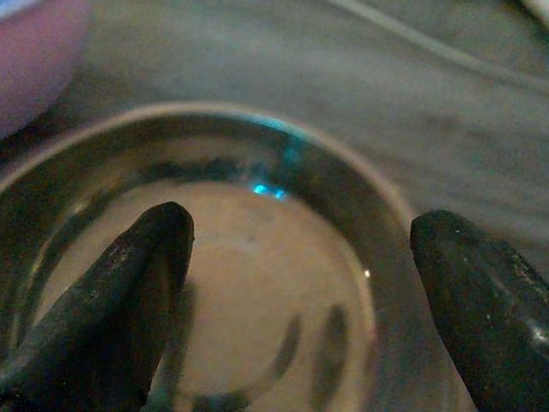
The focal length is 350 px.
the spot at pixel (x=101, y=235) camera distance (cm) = 13.0
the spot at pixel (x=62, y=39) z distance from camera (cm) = 11.9
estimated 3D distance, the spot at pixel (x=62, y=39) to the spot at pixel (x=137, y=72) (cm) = 6.9
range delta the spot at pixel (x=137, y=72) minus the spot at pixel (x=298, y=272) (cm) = 5.3
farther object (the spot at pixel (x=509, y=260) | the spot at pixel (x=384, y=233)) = spot at pixel (x=384, y=233)
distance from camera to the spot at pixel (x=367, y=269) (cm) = 13.5
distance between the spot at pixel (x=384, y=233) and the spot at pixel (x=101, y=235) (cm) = 10.8
